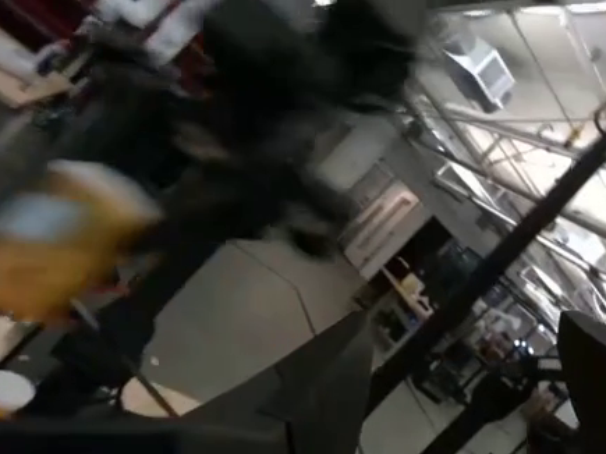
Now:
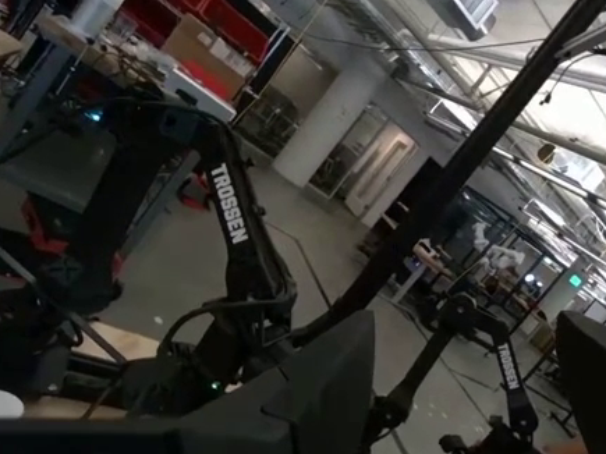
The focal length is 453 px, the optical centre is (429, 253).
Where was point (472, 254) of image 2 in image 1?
[469, 316]
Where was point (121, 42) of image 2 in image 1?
hidden
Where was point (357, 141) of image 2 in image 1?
[364, 194]
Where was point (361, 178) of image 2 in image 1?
[363, 231]
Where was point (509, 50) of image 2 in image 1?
[523, 126]
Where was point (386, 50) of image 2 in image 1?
[402, 113]
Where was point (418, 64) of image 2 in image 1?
[431, 128]
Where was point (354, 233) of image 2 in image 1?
[352, 284]
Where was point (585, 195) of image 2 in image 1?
[587, 268]
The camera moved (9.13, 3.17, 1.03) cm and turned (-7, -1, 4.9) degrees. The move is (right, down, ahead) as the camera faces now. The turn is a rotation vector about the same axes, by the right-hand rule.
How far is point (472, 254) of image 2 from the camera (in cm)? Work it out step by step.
Match in image 1: (469, 316)
Lens distortion: small
With the camera's turn undone = (469, 316) rotated by (7, 1, -4.9) degrees = (479, 256)
Disparity in x = 479 - 472 = 7 px, too small to triangulate
Estimated depth ~ 563.5 cm
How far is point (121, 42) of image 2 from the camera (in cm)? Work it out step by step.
Match in image 1: hidden, so can't triangulate
Estimated depth ~ 193.9 cm
